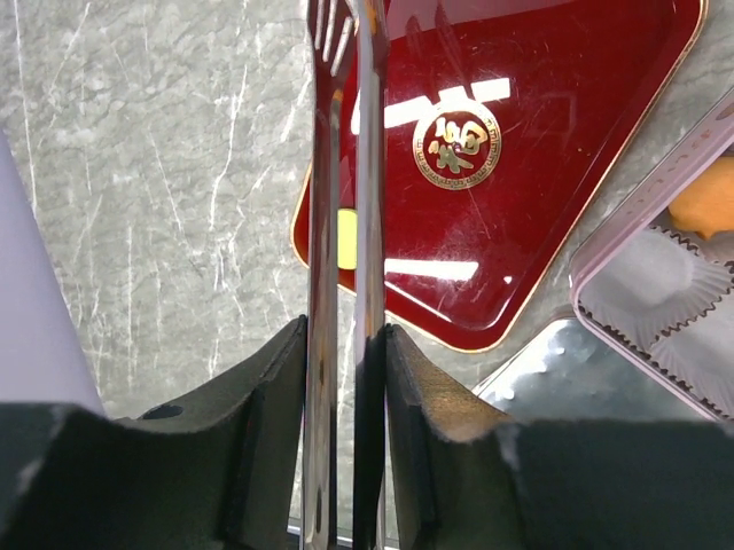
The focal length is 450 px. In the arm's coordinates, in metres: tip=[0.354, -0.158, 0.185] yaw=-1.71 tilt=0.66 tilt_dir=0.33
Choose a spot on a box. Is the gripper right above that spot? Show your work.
Box: pixel (642, 204)
Going straight down, the gripper lands at: (443, 233)
Error right in the picture: about 0.108 m
Error up in the picture: about 0.031 m
Picture right, in the arm's axes = (cos(yaw), sin(yaw)) = (cos(-1.71), sin(-1.71)) = (-0.139, -0.990)
Picture up, in the arm's axes = (-sin(yaw), cos(yaw)) = (0.990, -0.139)
Move = error right * picture right + error up * picture up = 0.108 * (-0.139, -0.990) + 0.031 * (0.990, -0.139) = (0.016, -0.111) m
Target = tip + move = (0.354, -0.158) + (0.016, -0.111) = (0.370, -0.269) m
Length of the move = sqrt(0.016^2 + (-0.111)^2) = 0.112 m
Lined up (within 0.02 m)? 0.112 >= 0.02, so no
